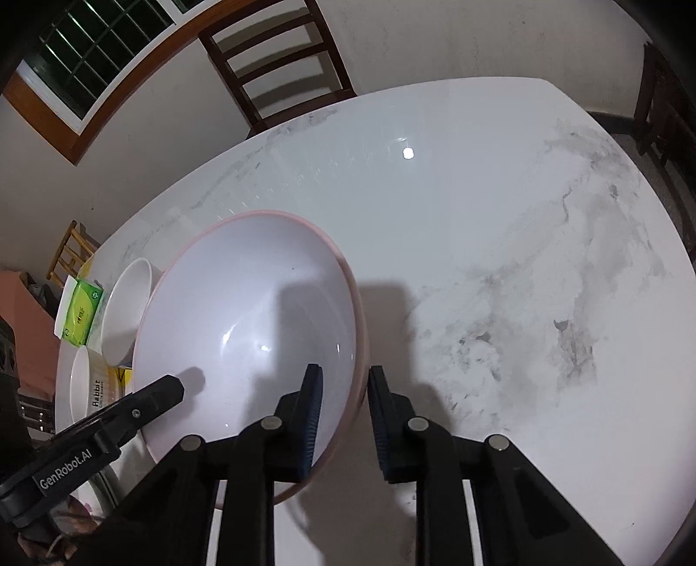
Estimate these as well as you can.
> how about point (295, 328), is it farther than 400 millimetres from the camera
No.
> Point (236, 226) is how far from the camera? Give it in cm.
Relative to the camera, point (236, 226) sits at a depth of 14.5 centimetres.
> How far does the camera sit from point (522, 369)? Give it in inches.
Along the camera's viewing axis, point (522, 369) is 5.2 inches out.
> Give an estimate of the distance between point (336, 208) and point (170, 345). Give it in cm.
The 3D distance between point (336, 208) and point (170, 345) comes to 17.4 centimetres.
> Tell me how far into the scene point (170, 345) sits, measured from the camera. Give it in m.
The camera is separated from point (170, 345) by 0.151 metres.
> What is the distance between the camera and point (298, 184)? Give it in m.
Along the camera's viewing axis, point (298, 184) is 0.258 metres out.
